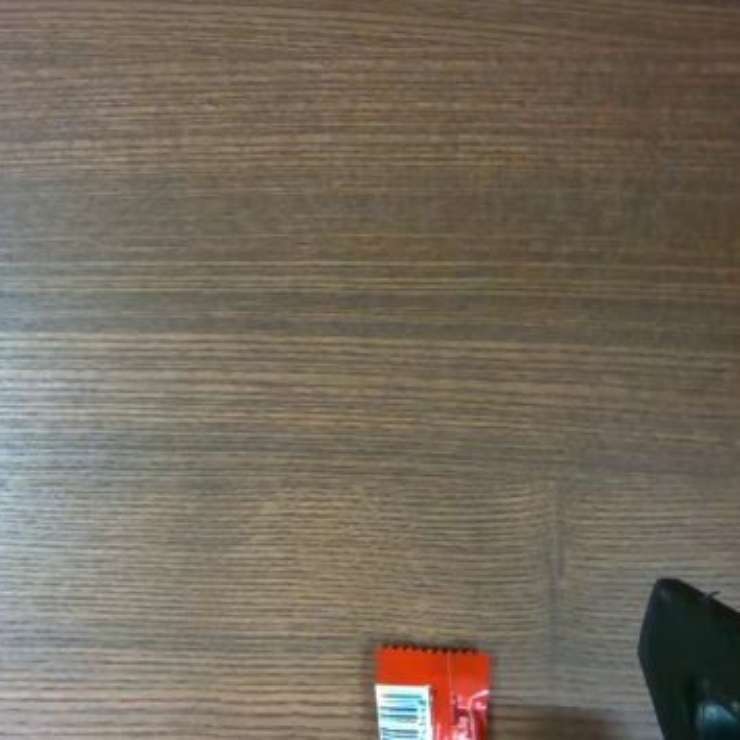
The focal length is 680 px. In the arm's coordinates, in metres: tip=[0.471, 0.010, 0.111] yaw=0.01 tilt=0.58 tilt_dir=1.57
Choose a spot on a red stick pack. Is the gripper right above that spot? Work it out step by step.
Red stick pack: pixel (431, 678)
Where the gripper would land: (313, 528)
Offset right in the image ≈ 0.037 m
Offset up in the image ≈ -0.044 m
Image right, in the arm's axes = (cos(yaw), sin(yaw)) = (cos(0.01), sin(0.01)) = (1.000, 0.010)
Image up, in the arm's axes = (-sin(yaw), cos(yaw)) = (-0.010, 1.000)
Move = offset right × image right + offset up × image up = 0.037 × (1.000, 0.010) + (-0.044) × (-0.010, 1.000) = (0.037, -0.044) m
Goal = tip + move = (0.471, 0.010) + (0.037, -0.044) = (0.508, -0.034) m
Distance to move = √(0.037² + (-0.044)²) = 0.057 m
Lined up (within 0.02 m)? 0.057 ≥ 0.02, so no
